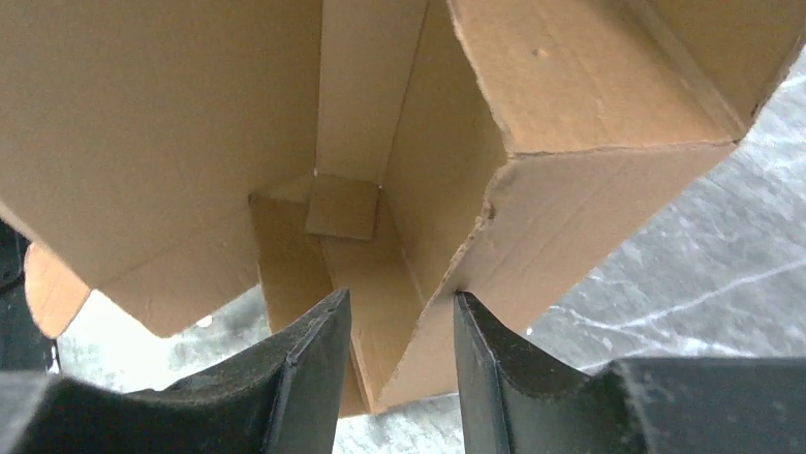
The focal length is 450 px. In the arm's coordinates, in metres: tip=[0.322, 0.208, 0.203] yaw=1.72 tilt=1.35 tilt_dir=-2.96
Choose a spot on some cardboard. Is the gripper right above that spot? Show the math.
Cardboard: at (196, 102)
Where the gripper would land: (456, 396)
Gap right in the image ≈ -0.107 m
Gap up in the image ≈ 0.113 m
Image right, in the arm's axes = (cos(yaw), sin(yaw)) = (cos(1.72), sin(1.72)) = (-0.149, 0.989)
Image up, in the arm's axes = (-sin(yaw), cos(yaw)) = (-0.989, -0.149)
Move = gap right × image right + gap up × image up = -0.107 × (-0.149, 0.989) + 0.113 × (-0.989, -0.149) = (-0.096, -0.123) m
Goal = tip + move = (0.322, 0.208) + (-0.096, -0.123) = (0.226, 0.085) m
Length of the move = √((-0.096)² + (-0.123)²) = 0.156 m
Lined up (within 0.02 m)? 0.156 ≥ 0.02, so no
